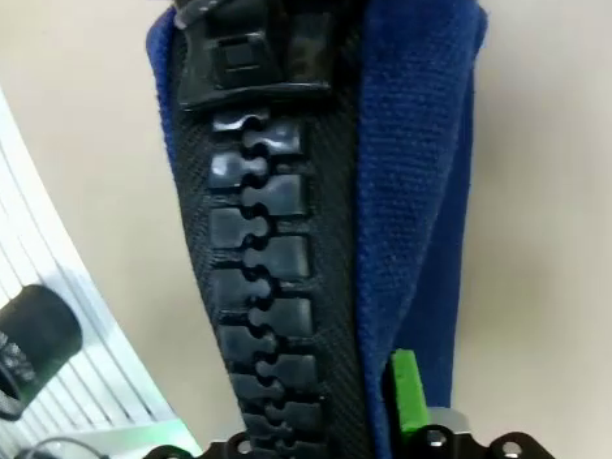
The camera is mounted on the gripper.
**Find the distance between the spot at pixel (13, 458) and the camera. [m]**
0.518 m

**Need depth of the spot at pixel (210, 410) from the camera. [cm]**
20.4 cm

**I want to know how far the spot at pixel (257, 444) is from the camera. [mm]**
77 mm

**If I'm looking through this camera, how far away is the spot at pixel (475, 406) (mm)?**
174 mm

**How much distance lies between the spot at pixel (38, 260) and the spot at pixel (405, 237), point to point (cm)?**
39.5 cm

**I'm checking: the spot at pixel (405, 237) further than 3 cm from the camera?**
yes

